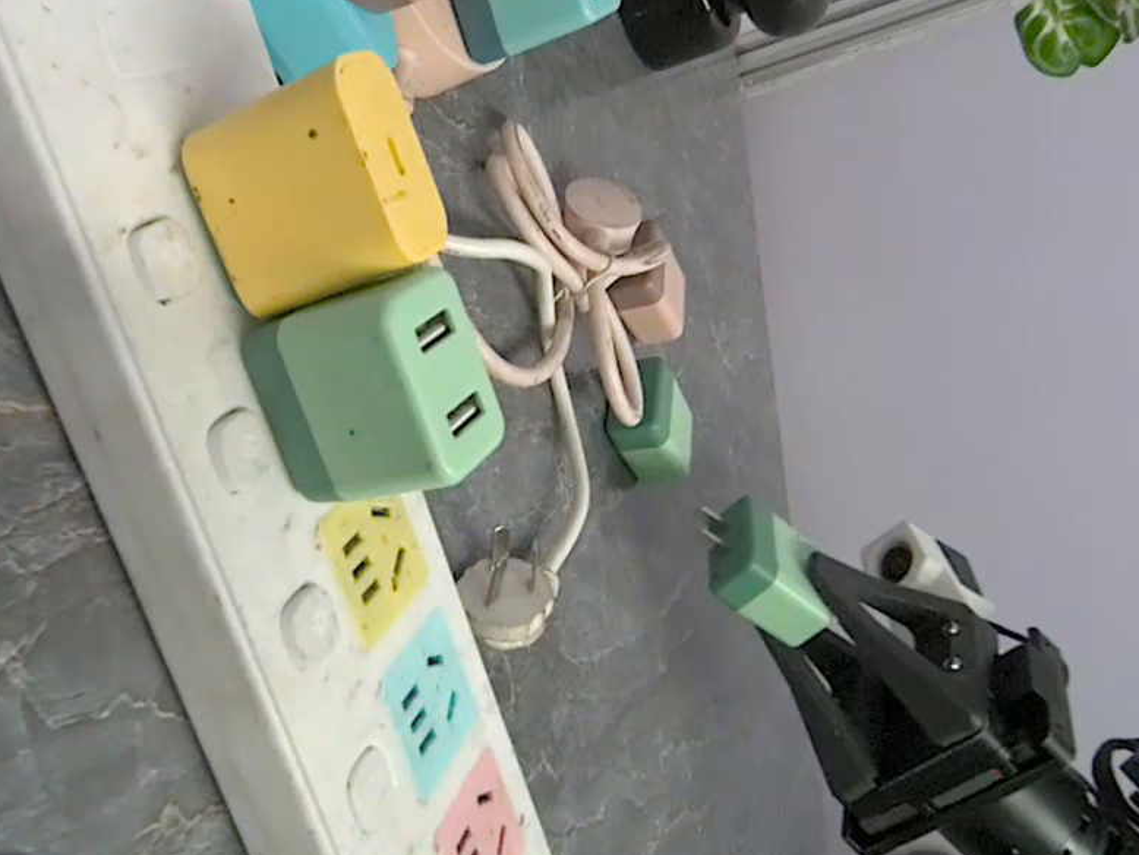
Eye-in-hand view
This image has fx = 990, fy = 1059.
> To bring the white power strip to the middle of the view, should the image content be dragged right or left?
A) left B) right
B) right
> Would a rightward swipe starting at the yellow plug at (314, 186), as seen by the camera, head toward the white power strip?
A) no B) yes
A) no
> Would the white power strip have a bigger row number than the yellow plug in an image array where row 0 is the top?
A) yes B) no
B) no
